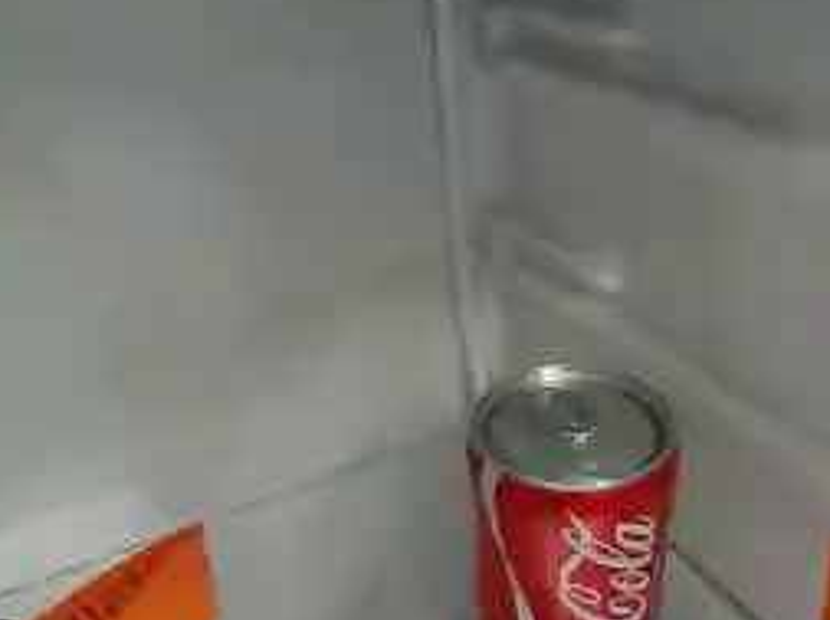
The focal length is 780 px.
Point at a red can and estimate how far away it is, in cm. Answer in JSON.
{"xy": [572, 559], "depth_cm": 19.7}
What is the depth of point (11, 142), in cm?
25.2
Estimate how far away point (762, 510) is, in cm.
25.7
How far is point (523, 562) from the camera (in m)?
0.202
